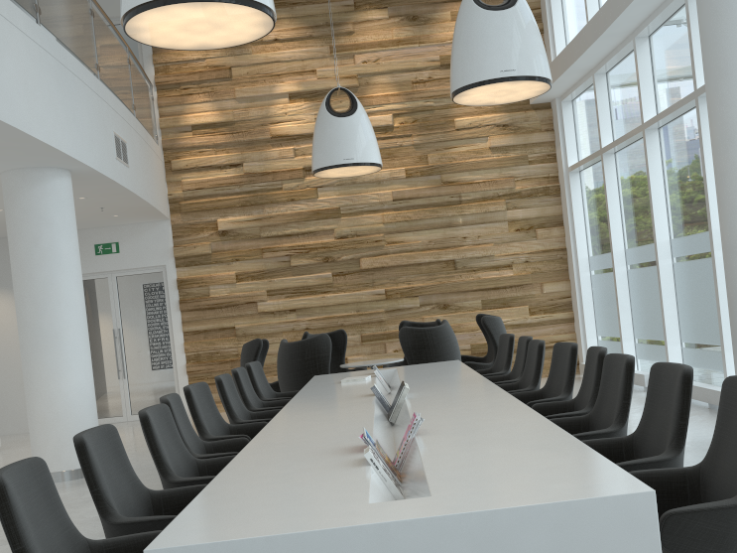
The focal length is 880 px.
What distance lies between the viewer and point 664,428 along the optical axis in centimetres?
379

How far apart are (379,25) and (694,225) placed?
6562 mm

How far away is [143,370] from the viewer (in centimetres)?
1412

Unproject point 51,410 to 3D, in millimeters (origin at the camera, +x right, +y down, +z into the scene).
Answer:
(-3109, 1318, 8763)

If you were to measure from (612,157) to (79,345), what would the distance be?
7250mm

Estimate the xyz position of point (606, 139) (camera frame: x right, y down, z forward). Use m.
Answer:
(3.24, -1.86, 11.90)

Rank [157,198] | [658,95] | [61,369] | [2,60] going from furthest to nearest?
[157,198]
[658,95]
[61,369]
[2,60]

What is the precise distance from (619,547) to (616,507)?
12cm

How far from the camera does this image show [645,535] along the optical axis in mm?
2521

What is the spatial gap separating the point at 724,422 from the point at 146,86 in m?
11.8

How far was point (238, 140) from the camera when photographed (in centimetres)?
1401

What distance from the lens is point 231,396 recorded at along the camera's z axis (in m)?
6.96

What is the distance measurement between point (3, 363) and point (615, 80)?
33.3 ft

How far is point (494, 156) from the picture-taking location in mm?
13818

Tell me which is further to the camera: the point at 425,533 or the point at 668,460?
the point at 668,460

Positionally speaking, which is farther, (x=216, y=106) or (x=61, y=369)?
(x=216, y=106)

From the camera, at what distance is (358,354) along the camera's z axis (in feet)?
45.4

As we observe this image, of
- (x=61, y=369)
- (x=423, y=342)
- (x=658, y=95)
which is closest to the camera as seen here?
(x=61, y=369)

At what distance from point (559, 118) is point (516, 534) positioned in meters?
11.7

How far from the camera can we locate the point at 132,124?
11.5m

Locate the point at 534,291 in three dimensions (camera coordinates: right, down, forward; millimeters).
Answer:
(2606, 234, 13722)

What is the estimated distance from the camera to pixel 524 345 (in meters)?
7.75

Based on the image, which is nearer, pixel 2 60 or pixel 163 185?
pixel 2 60
